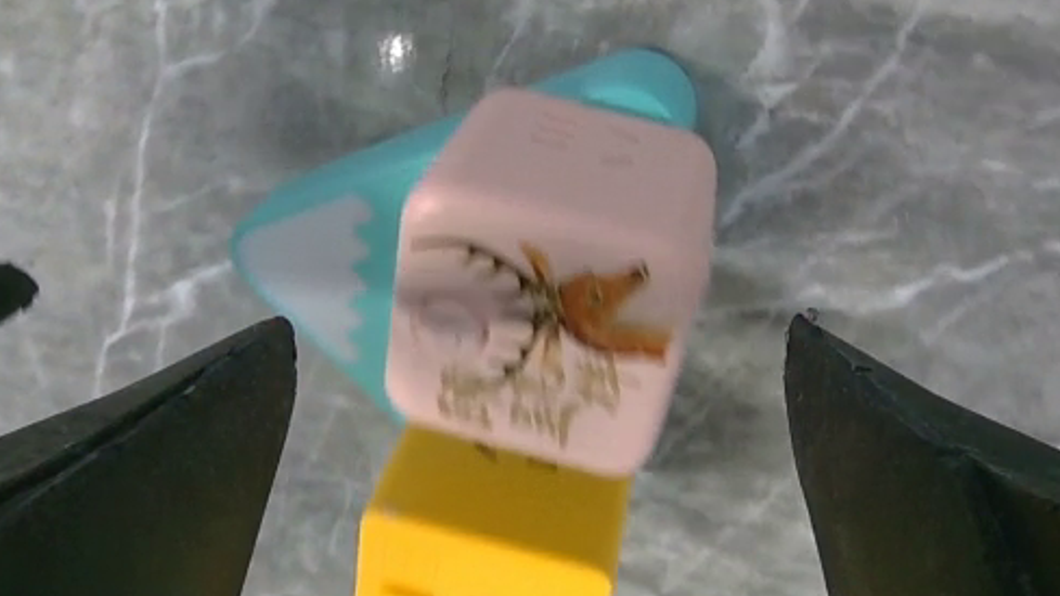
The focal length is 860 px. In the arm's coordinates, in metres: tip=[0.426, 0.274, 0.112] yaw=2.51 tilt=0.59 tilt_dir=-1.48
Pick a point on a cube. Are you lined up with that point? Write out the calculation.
Cube: at (556, 232)
Where the gripper would land: (552, 319)
Error right in the image: about 0.000 m
Error up in the image: about 0.017 m
Image right, in the arm's axes = (cos(yaw), sin(yaw)) = (cos(2.51), sin(2.51)) = (-0.807, 0.590)
Image up, in the arm's axes = (-sin(yaw), cos(yaw)) = (-0.590, -0.807)
Move = error right * image right + error up * image up = 0.000 * (-0.807, 0.590) + 0.017 * (-0.590, -0.807) = (-0.010, -0.014) m
Target = tip + move = (0.426, 0.274) + (-0.010, -0.014) = (0.416, 0.260) m
Distance to move = sqrt((-0.010)^2 + (-0.014)^2) = 0.017 m
Lined up (within 0.02 m)? 0.017 < 0.02, so yes
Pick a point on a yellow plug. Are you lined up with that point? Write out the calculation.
Yellow plug: at (488, 558)
Where the gripper would land: (552, 319)
Error right in the image: about -0.016 m
Error up in the image: about -0.065 m
Image right, in the arm's axes = (cos(yaw), sin(yaw)) = (cos(2.51), sin(2.51)) = (-0.807, 0.590)
Image up, in the arm's axes = (-sin(yaw), cos(yaw)) = (-0.590, -0.807)
Move = error right * image right + error up * image up = -0.016 * (-0.807, 0.590) + (-0.065) * (-0.590, -0.807) = (0.051, 0.043) m
Target = tip + move = (0.426, 0.274) + (0.051, 0.043) = (0.477, 0.317) m
Distance to move = sqrt(0.051^2 + 0.043^2) = 0.067 m
Lined up (within 0.02 m)? 0.067 >= 0.02, so no
